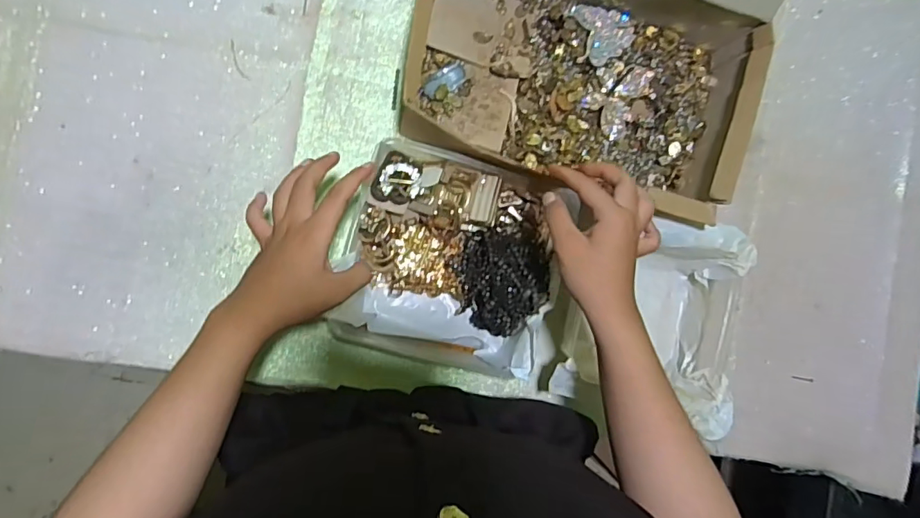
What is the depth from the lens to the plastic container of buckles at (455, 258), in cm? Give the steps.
Edges: (345, 235), (557, 288)
Physical span across the line of sight ≈ 21.9 cm
Span in pixels = √((557 − 345)² + (288 − 235)²) = 219 px
Focal length ≈ 520 px
Depth = focal length × physical span / span in pixels = 520 × 21.9 / 219 = 52.0 cm
